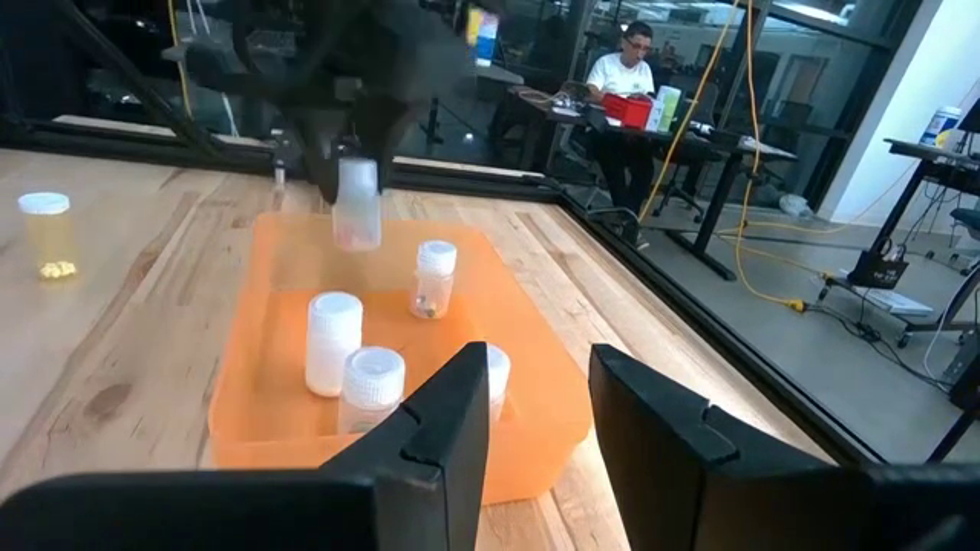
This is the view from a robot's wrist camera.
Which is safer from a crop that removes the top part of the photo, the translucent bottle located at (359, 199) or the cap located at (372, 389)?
the cap
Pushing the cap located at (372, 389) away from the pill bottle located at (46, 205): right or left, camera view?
right
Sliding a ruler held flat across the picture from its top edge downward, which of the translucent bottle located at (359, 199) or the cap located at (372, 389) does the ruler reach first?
the translucent bottle
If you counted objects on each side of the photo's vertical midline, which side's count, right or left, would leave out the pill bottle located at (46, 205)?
right
